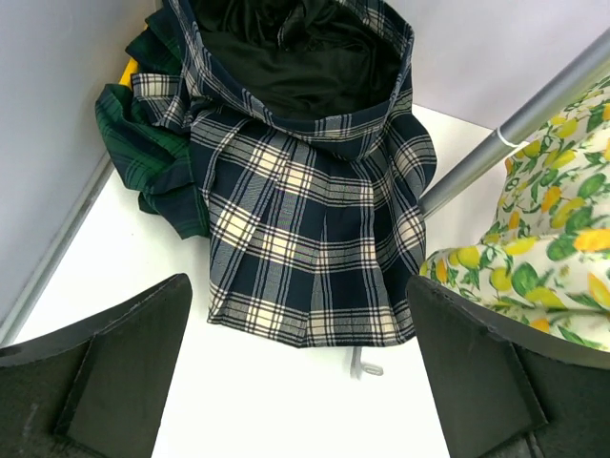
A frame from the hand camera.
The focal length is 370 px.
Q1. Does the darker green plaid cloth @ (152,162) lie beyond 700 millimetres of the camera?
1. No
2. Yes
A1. 1

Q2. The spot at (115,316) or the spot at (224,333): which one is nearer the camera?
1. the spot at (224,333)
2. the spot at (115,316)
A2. 2

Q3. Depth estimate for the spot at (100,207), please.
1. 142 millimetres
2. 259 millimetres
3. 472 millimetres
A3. 3

